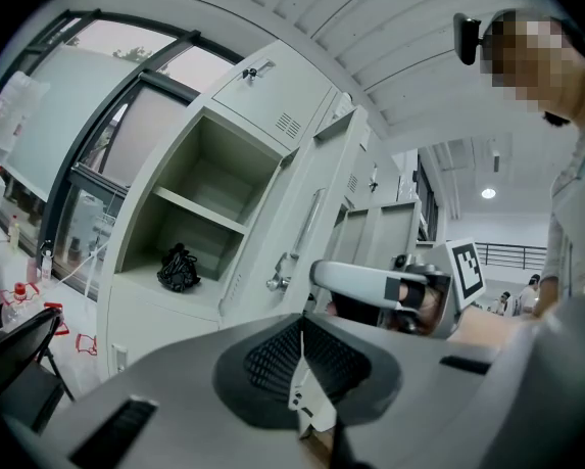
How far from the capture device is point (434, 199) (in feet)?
12.92

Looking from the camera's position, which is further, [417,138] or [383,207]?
[417,138]

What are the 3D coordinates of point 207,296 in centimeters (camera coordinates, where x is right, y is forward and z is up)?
(-22.6, 36.3, -16.3)

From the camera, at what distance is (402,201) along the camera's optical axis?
352 millimetres

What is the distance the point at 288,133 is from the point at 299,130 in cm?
4.5

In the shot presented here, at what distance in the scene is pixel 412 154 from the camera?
205.4cm

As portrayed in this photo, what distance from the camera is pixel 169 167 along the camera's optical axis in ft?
1.04

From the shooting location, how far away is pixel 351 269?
0.12m

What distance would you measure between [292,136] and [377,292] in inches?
17.91

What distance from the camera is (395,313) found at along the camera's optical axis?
5.46 inches

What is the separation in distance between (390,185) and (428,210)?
4.58m

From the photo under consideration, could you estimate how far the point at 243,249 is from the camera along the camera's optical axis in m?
0.35

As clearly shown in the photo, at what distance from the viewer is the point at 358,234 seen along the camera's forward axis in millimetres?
461

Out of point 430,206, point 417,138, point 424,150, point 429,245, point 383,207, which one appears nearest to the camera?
point 383,207

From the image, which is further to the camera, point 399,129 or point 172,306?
point 399,129

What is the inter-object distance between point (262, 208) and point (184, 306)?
290 mm

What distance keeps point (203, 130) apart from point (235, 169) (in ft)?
0.75

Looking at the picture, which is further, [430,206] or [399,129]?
[430,206]

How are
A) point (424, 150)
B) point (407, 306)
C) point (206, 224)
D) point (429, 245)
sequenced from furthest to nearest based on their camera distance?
1. point (424, 150)
2. point (206, 224)
3. point (429, 245)
4. point (407, 306)

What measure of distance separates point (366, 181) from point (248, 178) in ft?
1.68

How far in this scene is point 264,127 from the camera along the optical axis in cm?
36.6

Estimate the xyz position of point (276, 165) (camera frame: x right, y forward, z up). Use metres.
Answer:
(-0.051, 0.445, 0.211)

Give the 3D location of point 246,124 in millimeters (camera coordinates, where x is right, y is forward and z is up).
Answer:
(-119, 341, 283)
